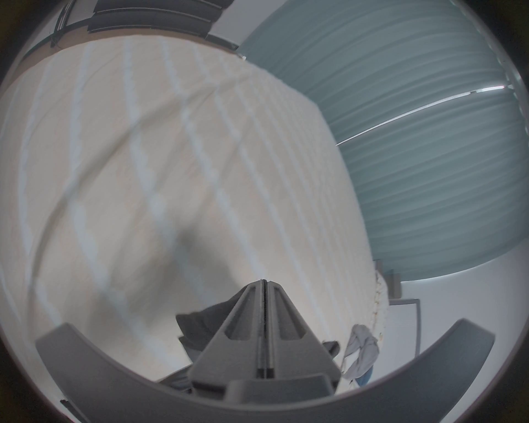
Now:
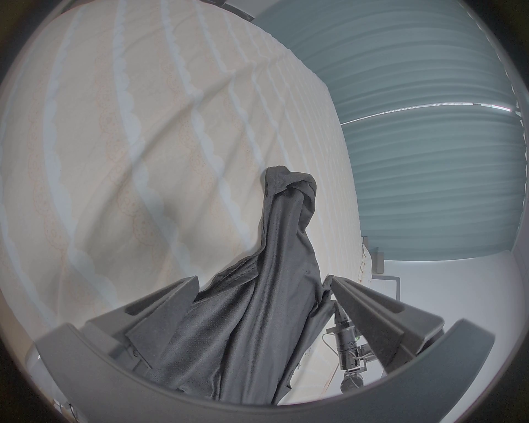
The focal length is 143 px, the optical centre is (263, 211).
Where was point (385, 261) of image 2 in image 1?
[402, 283]
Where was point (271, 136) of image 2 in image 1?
[202, 197]
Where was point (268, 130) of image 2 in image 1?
[198, 189]
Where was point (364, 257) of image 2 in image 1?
[379, 285]
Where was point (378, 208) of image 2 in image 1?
[389, 228]
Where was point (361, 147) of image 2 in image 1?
[363, 165]
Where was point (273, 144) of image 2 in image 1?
[206, 210]
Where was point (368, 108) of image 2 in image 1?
[365, 121]
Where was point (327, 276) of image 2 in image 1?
[323, 340]
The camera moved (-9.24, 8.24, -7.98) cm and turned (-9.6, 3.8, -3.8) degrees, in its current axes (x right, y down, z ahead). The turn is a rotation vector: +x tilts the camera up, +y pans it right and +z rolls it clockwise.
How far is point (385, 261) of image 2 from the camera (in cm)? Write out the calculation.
Match in image 1: (402, 283)
Lens distortion: too large to triangulate
Depth ≈ 143.1 cm
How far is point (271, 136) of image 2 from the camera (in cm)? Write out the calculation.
Match in image 1: (202, 197)
Lens distortion: too large to triangulate
Depth ≈ 22.8 cm
